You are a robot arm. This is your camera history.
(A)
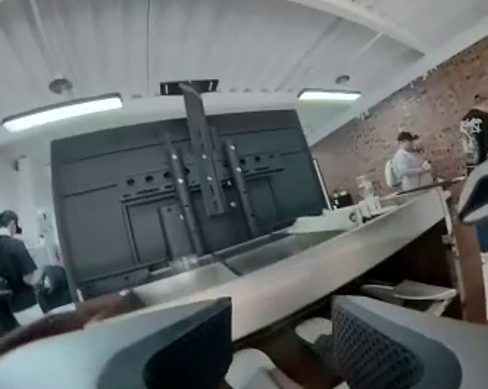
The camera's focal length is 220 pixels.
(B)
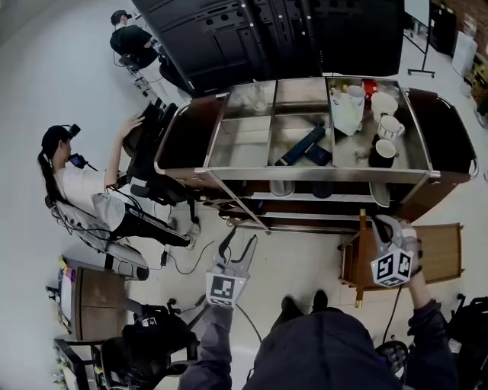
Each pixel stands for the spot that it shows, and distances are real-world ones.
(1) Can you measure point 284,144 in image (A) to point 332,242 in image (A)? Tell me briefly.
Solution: They're about 0.855m apart.
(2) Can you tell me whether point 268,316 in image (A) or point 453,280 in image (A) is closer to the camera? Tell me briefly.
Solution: Point 268,316 in image (A), I think.
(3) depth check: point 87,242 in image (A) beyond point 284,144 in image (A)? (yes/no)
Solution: no
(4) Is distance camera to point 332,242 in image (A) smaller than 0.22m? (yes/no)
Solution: no
